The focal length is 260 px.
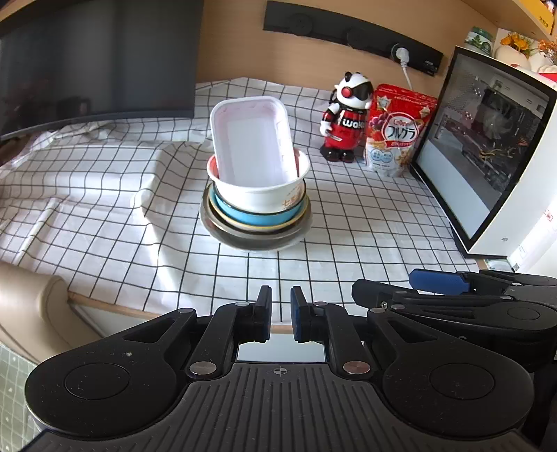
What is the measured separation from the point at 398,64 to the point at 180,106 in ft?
1.96

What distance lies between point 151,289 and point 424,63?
84.9 cm

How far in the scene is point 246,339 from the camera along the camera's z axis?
0.10m

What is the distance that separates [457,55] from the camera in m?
0.45

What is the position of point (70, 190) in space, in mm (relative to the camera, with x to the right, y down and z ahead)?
(-467, -88, 440)

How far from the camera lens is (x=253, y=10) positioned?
1.577 feet

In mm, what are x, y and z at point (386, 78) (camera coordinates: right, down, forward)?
(306, -431, 606)

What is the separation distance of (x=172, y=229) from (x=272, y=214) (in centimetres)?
19.1

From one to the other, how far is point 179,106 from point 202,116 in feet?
0.33

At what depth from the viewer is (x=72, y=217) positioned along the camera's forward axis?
40.2cm

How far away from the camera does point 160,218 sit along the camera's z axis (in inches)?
17.20

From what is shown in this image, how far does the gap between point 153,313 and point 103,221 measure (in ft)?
0.74

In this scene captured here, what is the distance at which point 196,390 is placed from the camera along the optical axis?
0.05 meters

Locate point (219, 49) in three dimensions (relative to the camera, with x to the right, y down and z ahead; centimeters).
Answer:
(-15.6, -46.7, 54.3)

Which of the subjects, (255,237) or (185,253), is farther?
(185,253)

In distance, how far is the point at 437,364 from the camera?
0.177 ft

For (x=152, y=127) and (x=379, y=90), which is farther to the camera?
(x=152, y=127)

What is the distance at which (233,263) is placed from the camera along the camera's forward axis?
0.41 meters

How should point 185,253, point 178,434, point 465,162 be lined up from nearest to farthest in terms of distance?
point 178,434
point 185,253
point 465,162

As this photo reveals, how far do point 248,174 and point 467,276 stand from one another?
1.114ft

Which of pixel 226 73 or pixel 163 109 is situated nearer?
pixel 163 109

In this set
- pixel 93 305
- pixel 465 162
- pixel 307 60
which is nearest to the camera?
pixel 93 305

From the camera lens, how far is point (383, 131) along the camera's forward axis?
1.944ft
